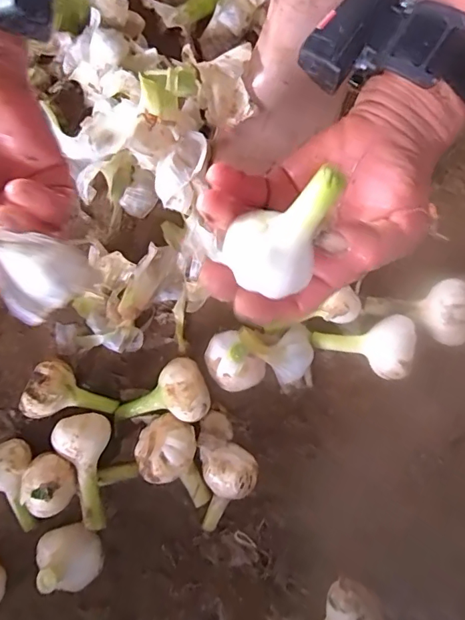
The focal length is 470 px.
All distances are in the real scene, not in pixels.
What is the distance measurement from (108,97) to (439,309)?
30.0cm

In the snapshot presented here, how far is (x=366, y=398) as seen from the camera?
0.39m

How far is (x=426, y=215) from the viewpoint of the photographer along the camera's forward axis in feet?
0.75

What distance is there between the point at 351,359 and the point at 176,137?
22.4cm

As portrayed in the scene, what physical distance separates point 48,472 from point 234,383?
148mm

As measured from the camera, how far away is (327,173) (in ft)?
0.63

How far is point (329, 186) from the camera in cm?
19.4

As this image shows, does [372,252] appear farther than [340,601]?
No

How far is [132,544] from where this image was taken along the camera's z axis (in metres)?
0.36

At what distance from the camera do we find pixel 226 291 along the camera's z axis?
243mm

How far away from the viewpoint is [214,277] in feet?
0.79

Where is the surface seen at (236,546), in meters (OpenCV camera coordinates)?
(0.003, 0.182, 0.362)

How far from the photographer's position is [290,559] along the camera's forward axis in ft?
1.18

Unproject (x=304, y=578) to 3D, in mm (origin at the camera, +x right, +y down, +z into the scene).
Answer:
(55, 204, 358)

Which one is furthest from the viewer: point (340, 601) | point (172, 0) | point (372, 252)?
point (172, 0)

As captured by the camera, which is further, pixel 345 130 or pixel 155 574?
pixel 155 574

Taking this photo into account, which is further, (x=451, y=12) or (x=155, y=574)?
(x=155, y=574)

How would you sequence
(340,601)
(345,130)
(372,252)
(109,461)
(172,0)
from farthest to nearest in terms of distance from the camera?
(172,0) → (109,461) → (340,601) → (345,130) → (372,252)

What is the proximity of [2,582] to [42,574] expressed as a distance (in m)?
0.06

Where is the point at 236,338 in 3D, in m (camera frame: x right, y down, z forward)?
(0.003, 0.022, 0.361)

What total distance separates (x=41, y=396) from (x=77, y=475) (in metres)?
0.06

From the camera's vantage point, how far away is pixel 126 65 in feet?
1.34

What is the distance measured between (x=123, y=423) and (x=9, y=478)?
0.287 feet
